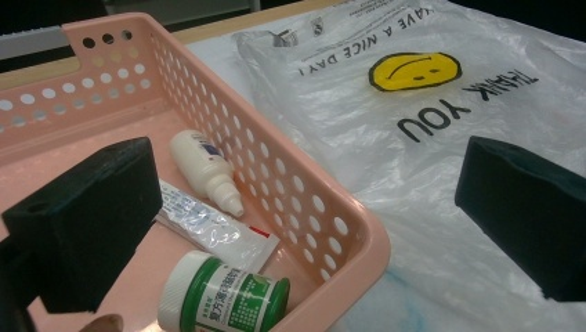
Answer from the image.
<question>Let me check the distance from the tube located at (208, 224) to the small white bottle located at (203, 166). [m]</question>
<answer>approx 0.040 m</answer>
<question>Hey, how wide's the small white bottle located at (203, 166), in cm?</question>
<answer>Around 3.0 cm, I'd say.</answer>
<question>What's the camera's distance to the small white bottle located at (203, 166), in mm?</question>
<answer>207 mm from the camera.</answer>
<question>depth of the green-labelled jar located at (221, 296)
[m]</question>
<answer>0.138 m from the camera.</answer>
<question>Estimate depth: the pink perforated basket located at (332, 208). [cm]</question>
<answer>It's 13.1 cm away.</answer>
